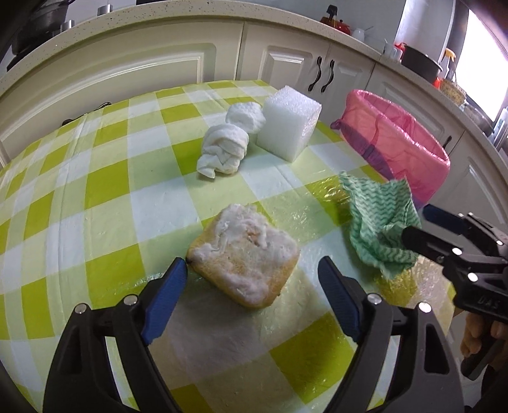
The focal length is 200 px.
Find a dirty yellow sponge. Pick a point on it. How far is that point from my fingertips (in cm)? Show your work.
Where the fingertips would meet: pixel (252, 260), depth ≈ 13.1 cm
Dirty yellow sponge: pixel (244, 257), depth ≈ 11.7 cm
Forward = object depth − fingertip depth = 11.7 − 13.1 = -1.4 cm
Right of the fingertips ≈ -0.5 cm
Down from the fingertips ≈ -0.5 cm
Straight-line distance = √(forward² + right² + down²) = √((-1.4)² + (-0.5)² + (-0.5)²) = 1.6 cm
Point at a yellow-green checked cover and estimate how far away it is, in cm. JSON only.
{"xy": [105, 177], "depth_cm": 17.1}
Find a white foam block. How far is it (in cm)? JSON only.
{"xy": [289, 122], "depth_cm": 18.3}
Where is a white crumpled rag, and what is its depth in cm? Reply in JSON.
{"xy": [225, 149], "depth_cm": 16.9}
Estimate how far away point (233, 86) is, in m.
0.35
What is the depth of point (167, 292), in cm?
8.5
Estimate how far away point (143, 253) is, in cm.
13.5
